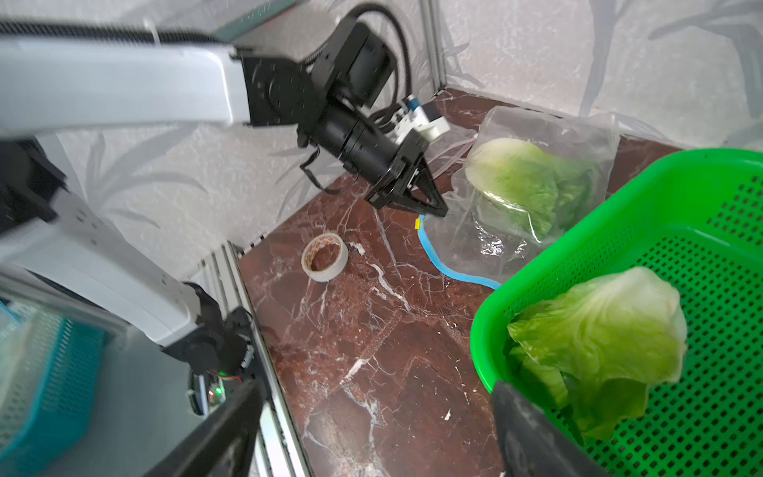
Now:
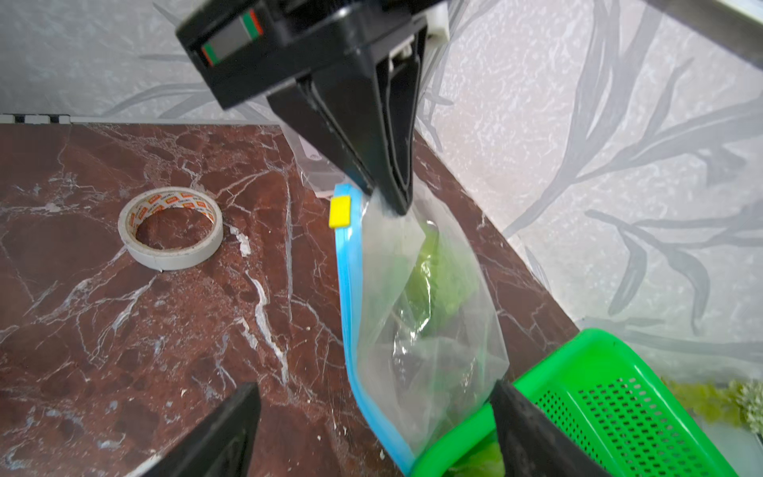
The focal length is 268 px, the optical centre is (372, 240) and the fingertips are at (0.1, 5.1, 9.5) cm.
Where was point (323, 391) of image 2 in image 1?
[434, 308]
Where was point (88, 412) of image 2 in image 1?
[326, 348]
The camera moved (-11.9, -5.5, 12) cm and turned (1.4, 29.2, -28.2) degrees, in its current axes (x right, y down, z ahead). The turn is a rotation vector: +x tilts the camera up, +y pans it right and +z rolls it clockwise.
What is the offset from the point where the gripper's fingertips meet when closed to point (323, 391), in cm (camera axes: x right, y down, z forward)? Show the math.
In image 1: (434, 308)
Lens distortion: small
Corrected for the turn = (434, 308) rotated by (-1.4, -29.2, 28.2) degrees = (255, 306)
Shift in y = 306 - 391 = -85 px
Pixels from centre = 306 - 240 = 66 px
Depth = (focal length * move down - pixels from centre * move ahead) / shift = (268 * (-5.5) - 66 * 12) / (-85) = (-1474 - 792) / (-85) = -2266 / (-85) = 26.7 cm
Right of the camera: about -4.9 cm
Down from the camera: about 14.0 cm
Offset = (right, down, depth) - fingertips = (-4.9, 14.0, 26.7) - (0.1, 5.1, 9.5) = (-5.0, 8.9, 17.2) cm
Is that point where the fingertips would close? no
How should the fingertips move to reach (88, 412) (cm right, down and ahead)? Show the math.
In image 1: (326, 348)
Lens distortion: small
Corrected for the turn = (326, 348) rotated by (-1.4, -29.2, 28.2) degrees = (87, 305)
Shift in y = 305 - 412 = -107 px
Pixels from centre = 305 - 240 = 65 px
Depth = (focal length * move down - pixels from centre * move ahead) / shift = (268 * (-5.5) - 65 * 12) / (-107) = (-1474 - 780) / (-107) = -2254 / (-107) = 21.1 cm
Right of the camera: about -22.5 cm
Down from the camera: about 12.7 cm
Offset = (right, down, depth) - fingertips = (-22.5, 12.7, 21.1) - (0.1, 5.1, 9.5) = (-22.6, 7.6, 11.6) cm
Is that point where the fingertips would close? no
